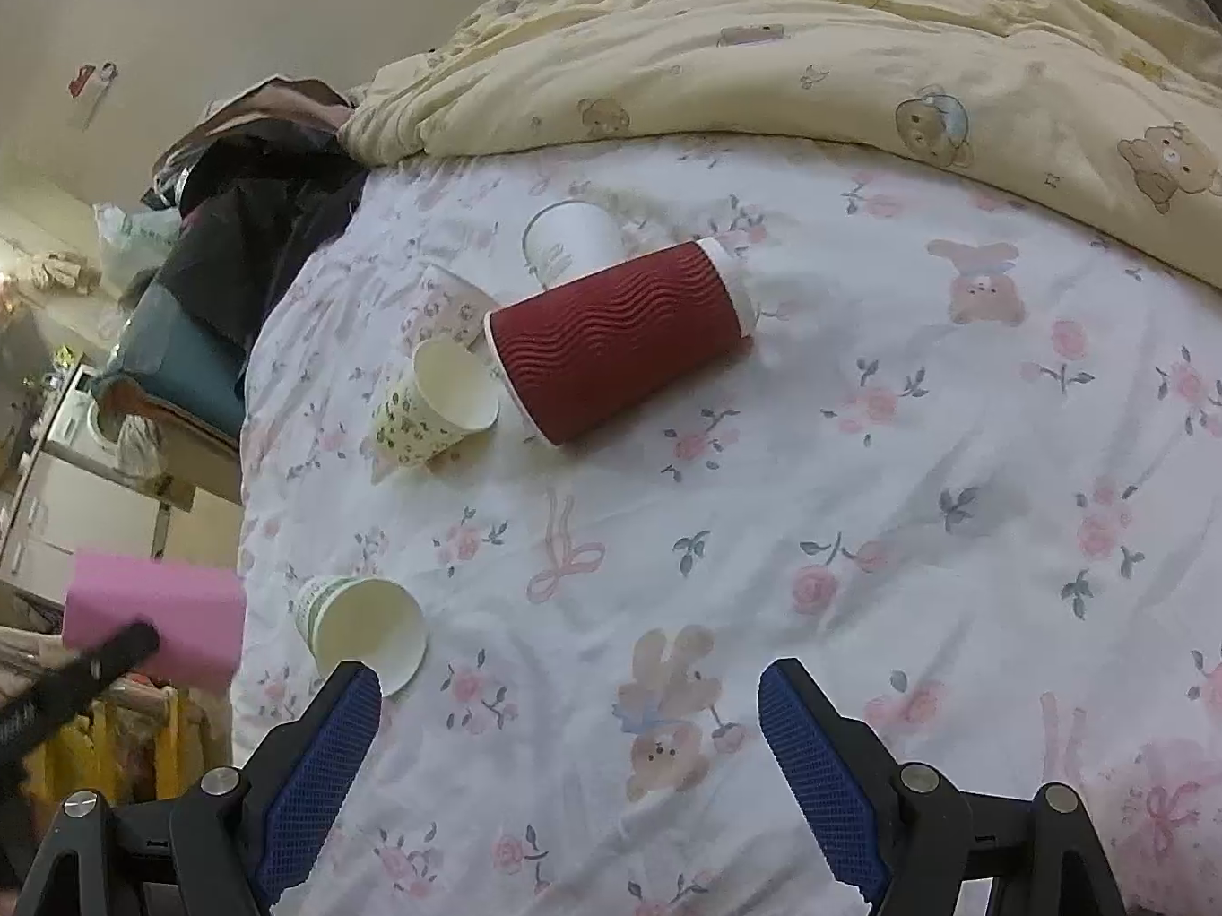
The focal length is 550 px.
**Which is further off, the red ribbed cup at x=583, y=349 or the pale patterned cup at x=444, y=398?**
pale patterned cup

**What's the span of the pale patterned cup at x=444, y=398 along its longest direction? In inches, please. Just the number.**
3.5

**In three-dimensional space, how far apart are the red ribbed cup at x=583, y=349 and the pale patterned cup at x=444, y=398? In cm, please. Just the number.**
11.0

